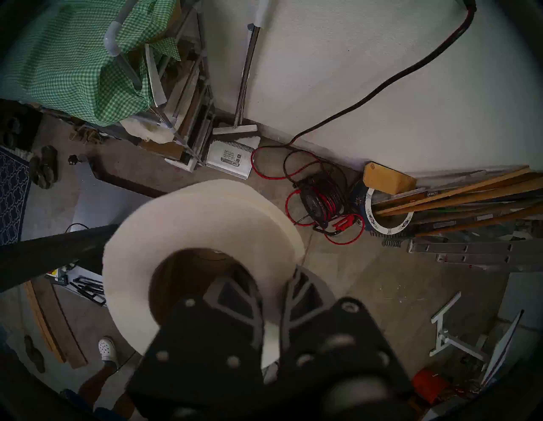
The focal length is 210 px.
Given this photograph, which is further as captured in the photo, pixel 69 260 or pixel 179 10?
pixel 69 260

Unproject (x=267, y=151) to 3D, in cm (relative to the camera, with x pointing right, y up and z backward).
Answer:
(-0.8, 34.7, -131.3)

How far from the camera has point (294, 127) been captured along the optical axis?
1.013 metres

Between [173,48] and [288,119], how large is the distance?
2.172 feet

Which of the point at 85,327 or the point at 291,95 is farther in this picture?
the point at 85,327

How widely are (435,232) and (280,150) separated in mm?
1108

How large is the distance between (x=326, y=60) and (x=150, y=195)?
1130 millimetres

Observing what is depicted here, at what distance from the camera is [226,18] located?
1.515 feet

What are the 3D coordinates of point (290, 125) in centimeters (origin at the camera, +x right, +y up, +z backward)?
(10.7, 39.8, -100.5)

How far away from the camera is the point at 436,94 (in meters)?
0.492

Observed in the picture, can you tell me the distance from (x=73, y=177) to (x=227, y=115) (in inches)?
40.47

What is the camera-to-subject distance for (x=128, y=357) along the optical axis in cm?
114.5

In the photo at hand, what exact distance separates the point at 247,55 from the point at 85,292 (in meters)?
1.144

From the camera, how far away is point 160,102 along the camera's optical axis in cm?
36.1

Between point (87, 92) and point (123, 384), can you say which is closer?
point (87, 92)

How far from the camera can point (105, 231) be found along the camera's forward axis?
952mm

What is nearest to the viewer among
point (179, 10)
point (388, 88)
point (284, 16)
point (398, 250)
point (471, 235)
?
point (179, 10)

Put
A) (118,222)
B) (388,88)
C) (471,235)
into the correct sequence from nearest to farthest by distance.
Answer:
(388,88) → (118,222) → (471,235)

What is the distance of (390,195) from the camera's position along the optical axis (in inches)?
45.05

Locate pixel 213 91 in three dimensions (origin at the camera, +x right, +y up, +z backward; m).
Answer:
(-0.241, 0.503, -0.868)

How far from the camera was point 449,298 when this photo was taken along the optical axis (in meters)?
1.648

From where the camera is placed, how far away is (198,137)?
3.165 ft

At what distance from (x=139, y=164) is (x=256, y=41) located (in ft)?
3.351
